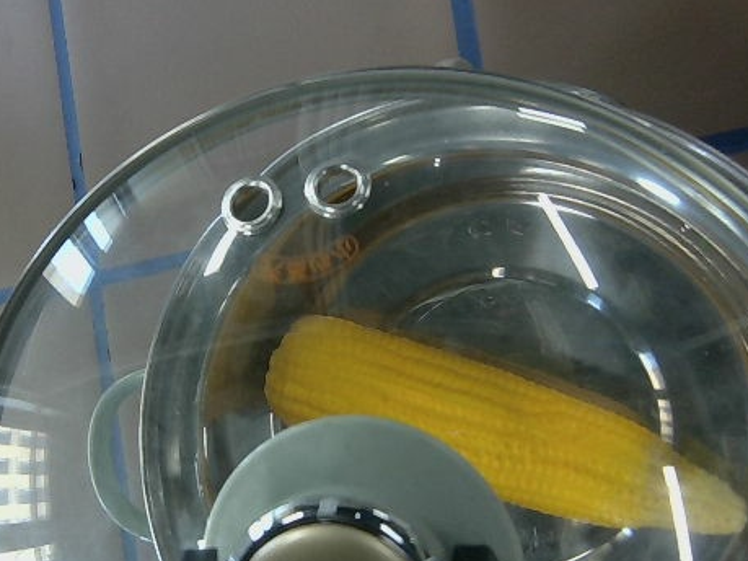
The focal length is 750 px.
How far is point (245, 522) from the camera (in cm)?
15.4
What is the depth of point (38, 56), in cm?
48.2
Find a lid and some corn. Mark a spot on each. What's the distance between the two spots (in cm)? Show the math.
Lid: at (79, 410), depth ≈ 24.3 cm
Corn: at (506, 423), depth ≈ 23.2 cm
Offset in the image plane ≈ 13.5 cm
Depth offset = 24.3 - 23.2 = 1.1 cm
Straight-line distance = √(offset in the image plane² + depth offset²) = √(13.5² + 1.1²) = 13.5 cm
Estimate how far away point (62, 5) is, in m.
0.47
